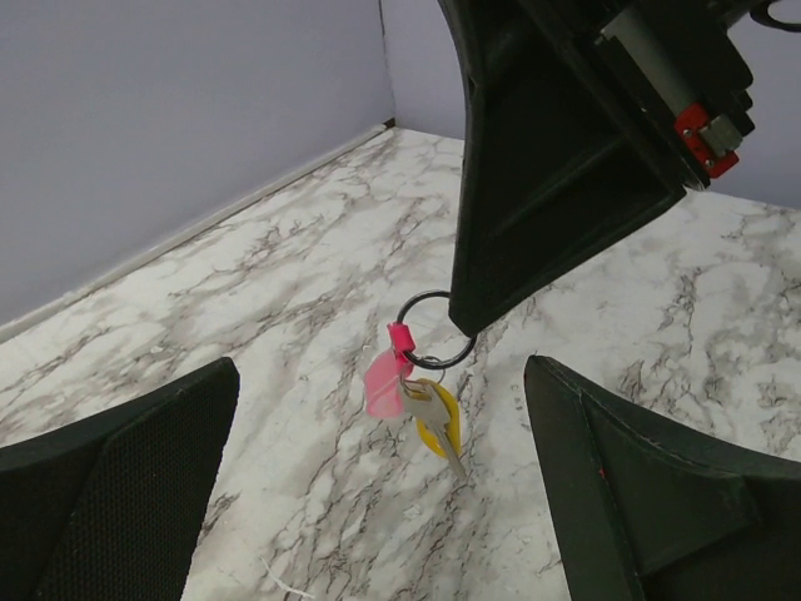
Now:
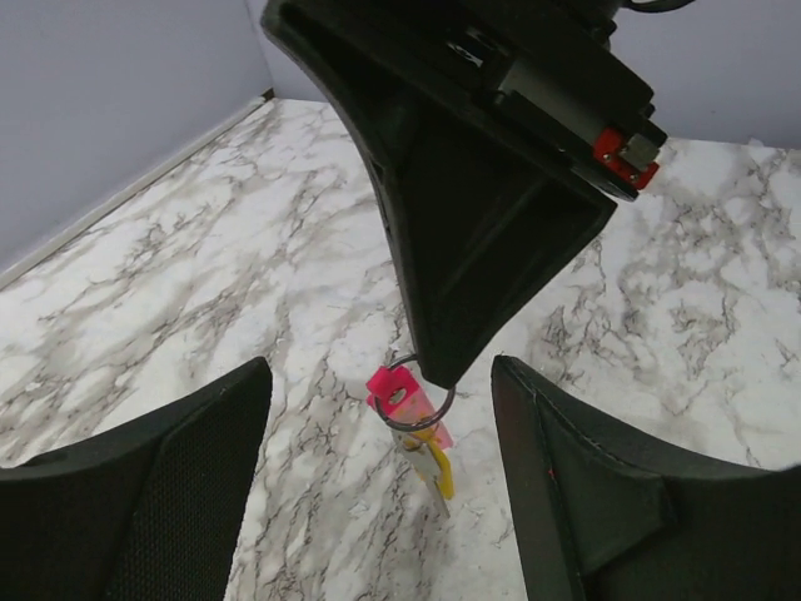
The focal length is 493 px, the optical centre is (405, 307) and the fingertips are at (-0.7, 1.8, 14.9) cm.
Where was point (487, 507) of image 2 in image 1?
[534, 537]
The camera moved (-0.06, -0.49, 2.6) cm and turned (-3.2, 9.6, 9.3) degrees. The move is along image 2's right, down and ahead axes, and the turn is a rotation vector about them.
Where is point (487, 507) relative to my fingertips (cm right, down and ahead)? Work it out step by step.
Same point in image 1: (534, 537)
Lens distortion: small
Without the rotation = (534, 537) rotated by (3.2, -9.6, -9.3) degrees = (478, 481)
Disparity in y = 481 - 507 = -26 px
Pixels from centre = 481 - 307 = 174 px
Depth = (focal length * move down - pixels from centre * move ahead) / disparity = (493 * (-0.49) - 174 * 2.6) / (-26) = (-241.57 - 452.4) / (-26) = -693.97 / (-26) = 26.7 cm
Right of the camera = (x - centre x) * depth / focal length = (487 - 405) * 26.7 / 493 = 4.4 cm
Down from the camera = (y - centre y) * depth / focal length = (507 - 307) * 26.7 / 493 = 10.8 cm
From the fingertips = (right, down, depth) - fingertips = (4.4, 10.8, 26.7) - (-0.7, 1.8, 14.9) = (5.1, 9.0, 11.8) cm
Between the fingers? no
